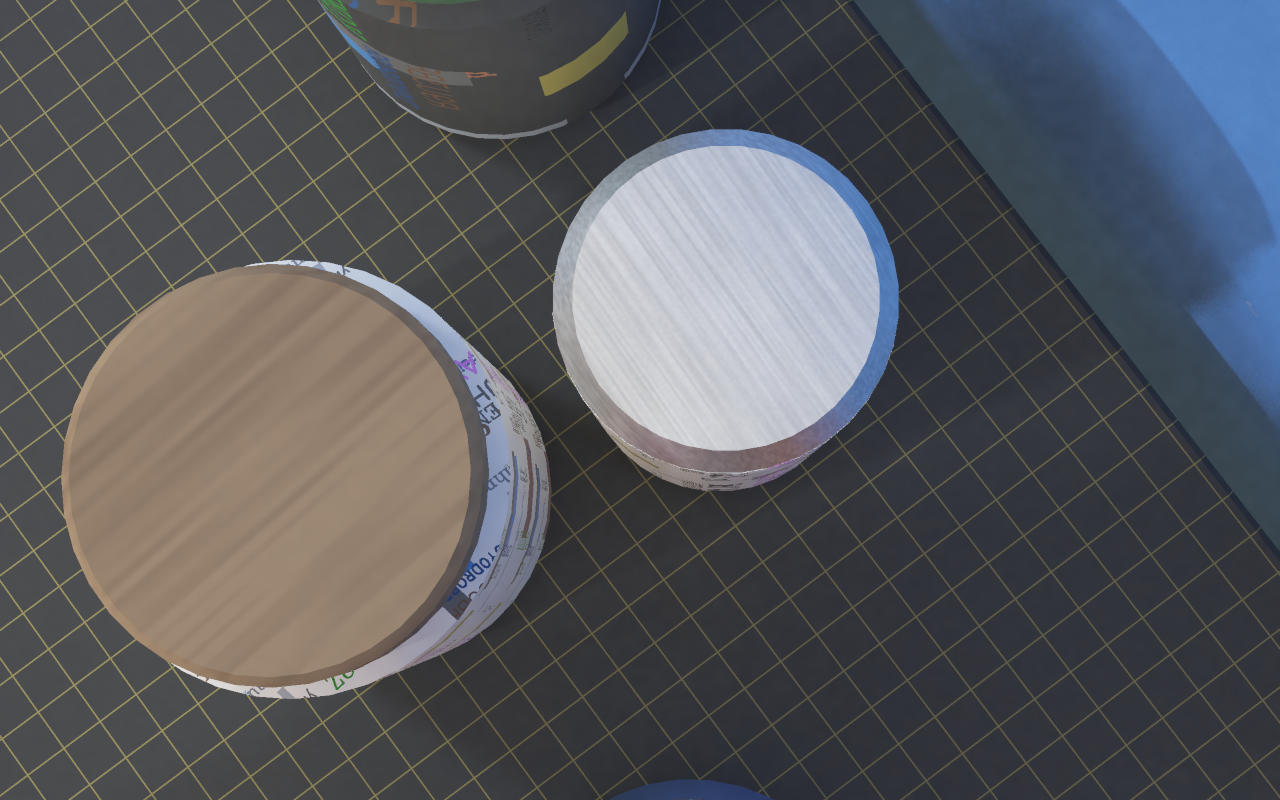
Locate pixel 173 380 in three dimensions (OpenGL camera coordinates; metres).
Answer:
(-0.085, 0.004, -0.363)

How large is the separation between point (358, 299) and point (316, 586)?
5.3 centimetres

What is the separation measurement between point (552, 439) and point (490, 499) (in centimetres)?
12.1

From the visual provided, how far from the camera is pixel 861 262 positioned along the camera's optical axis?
37.5 cm

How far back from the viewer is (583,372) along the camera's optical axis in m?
0.376

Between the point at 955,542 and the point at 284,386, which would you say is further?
the point at 955,542

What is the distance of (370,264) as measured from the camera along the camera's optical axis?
19.72 inches

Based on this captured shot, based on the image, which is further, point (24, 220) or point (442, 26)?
point (24, 220)

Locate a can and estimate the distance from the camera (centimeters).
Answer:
(725, 306), 37.5 centimeters

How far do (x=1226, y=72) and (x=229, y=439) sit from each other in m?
0.201

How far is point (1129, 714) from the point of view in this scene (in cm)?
48.7

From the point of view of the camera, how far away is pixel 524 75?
437 millimetres

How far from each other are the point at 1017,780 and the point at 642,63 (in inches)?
7.91

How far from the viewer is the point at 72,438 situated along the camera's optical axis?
362 mm

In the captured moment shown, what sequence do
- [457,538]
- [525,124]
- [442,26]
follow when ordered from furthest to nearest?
[525,124] → [442,26] → [457,538]

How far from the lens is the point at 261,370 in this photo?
1.189 ft

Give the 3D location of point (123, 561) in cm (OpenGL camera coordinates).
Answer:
(-9.3, -2.9, -36.0)

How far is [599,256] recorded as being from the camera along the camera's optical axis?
0.376 meters
